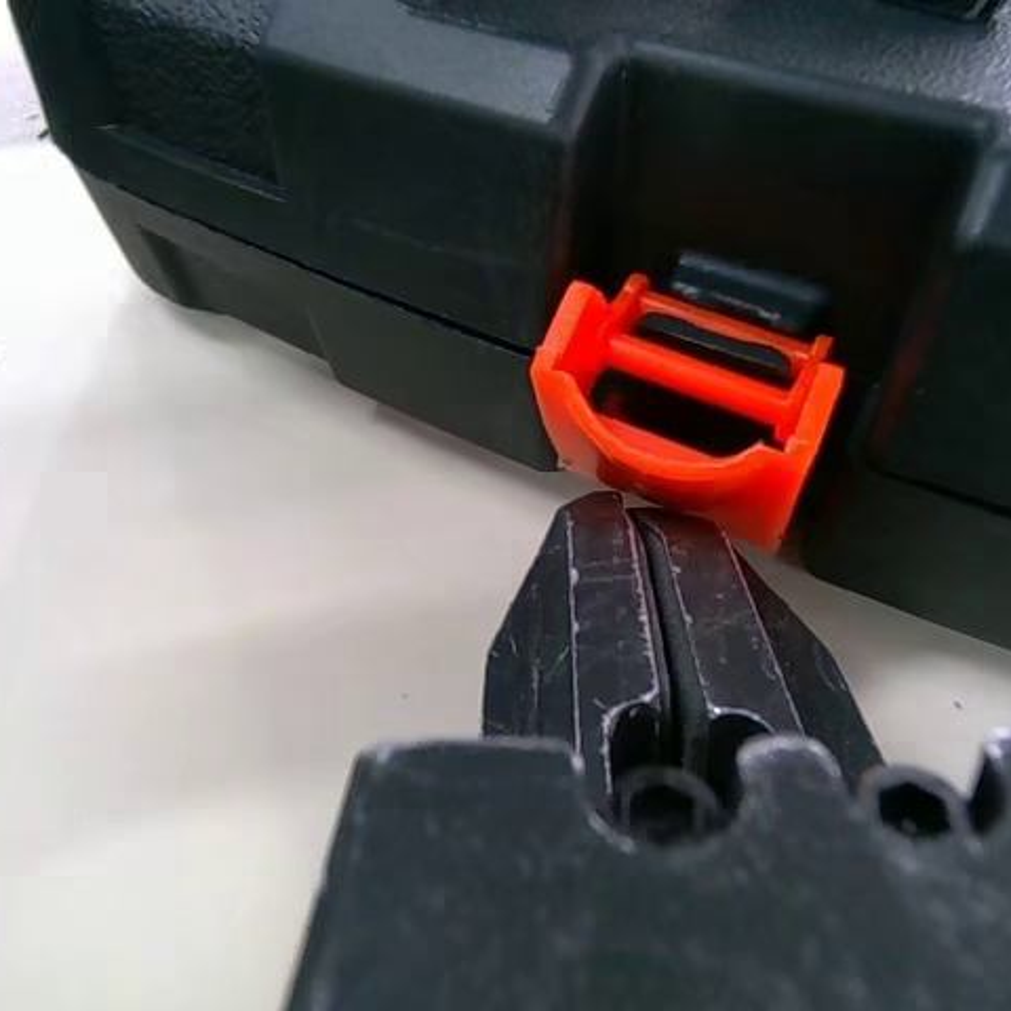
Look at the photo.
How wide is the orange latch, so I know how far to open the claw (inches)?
1.1 inches
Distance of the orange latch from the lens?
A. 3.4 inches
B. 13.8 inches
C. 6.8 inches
A
